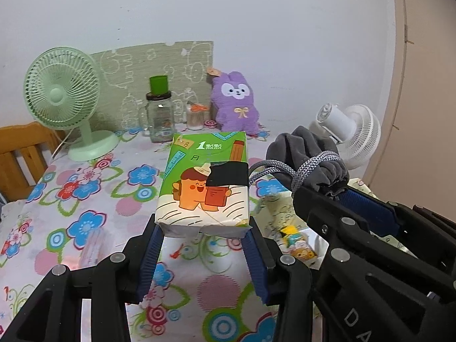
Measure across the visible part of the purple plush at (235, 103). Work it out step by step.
Actual span: about 11.5 cm
Edges: (216, 108), (253, 100)
Span in pixels = sqrt((253 - 216)^2 + (108 - 100)^2) = 38 px
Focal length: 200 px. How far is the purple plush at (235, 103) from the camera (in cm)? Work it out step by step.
Depth = focal length * actual span / span in pixels = 200 * 11.5 / 38 = 60.5 cm
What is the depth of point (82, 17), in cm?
43.0
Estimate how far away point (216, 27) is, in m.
0.543
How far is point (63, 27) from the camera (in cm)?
42.7
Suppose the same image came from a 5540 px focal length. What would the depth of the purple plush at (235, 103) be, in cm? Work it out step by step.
Depth = focal length * actual span / span in pixels = 5540 * 11.5 / 38 = 1676.6 cm
